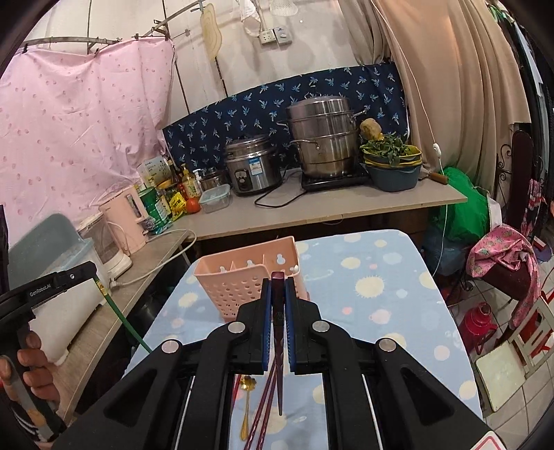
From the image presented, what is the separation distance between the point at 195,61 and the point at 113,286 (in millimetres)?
1351

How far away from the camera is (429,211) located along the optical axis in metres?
0.758

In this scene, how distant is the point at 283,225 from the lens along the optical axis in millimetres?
698

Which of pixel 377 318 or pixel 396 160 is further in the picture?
pixel 396 160

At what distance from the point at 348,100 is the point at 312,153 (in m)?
0.271

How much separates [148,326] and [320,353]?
2.653ft

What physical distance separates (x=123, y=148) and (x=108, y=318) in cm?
90.5

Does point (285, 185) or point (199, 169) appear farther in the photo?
point (199, 169)

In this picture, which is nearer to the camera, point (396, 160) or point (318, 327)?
point (318, 327)

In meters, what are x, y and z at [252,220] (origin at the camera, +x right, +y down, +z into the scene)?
(-0.093, -0.044, 0.769)

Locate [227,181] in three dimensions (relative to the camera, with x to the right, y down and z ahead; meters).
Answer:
(-0.289, -0.286, 1.163)

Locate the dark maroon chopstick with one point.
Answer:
(277,346)

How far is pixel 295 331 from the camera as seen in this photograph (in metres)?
0.073

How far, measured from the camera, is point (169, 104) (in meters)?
1.127

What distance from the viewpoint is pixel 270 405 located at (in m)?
0.251

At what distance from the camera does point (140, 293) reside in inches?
19.78

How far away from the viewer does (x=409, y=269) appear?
1.363 ft

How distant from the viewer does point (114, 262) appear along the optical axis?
0.603 m
